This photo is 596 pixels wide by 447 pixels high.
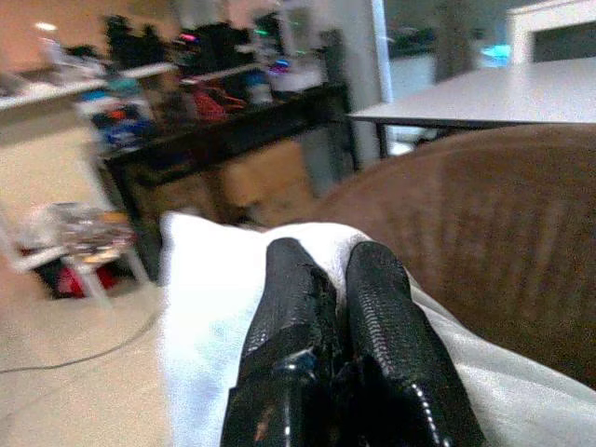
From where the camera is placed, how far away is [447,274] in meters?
0.676

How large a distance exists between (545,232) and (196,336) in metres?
0.598

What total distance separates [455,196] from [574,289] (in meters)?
0.223

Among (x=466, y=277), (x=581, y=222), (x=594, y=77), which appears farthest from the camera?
(x=594, y=77)

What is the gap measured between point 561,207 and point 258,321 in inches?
23.99

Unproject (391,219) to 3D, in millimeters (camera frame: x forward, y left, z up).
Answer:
(714, -177, 1)

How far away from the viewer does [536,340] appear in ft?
1.882

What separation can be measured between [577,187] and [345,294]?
593 mm

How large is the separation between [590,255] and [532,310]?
0.119 m

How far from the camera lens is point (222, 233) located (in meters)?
0.135

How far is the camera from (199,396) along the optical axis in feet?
0.296

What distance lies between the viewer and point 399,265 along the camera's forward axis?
0.282 ft

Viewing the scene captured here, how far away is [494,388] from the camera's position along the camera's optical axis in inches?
3.17

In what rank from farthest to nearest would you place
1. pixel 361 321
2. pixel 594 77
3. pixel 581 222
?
pixel 594 77, pixel 581 222, pixel 361 321

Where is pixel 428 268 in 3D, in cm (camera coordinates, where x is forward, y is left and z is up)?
(69.8, -24.2, -9.1)

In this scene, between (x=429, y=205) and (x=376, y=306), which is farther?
(x=429, y=205)

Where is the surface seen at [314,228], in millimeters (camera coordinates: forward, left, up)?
(110, -5, -3)

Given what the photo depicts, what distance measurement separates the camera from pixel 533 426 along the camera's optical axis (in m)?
0.073

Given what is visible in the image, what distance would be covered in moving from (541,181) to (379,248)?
0.594 meters

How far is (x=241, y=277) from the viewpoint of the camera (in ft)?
0.346

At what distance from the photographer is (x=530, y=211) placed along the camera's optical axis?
1.869 feet

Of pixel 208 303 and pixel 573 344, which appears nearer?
pixel 208 303

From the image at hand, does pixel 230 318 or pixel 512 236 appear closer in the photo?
pixel 230 318
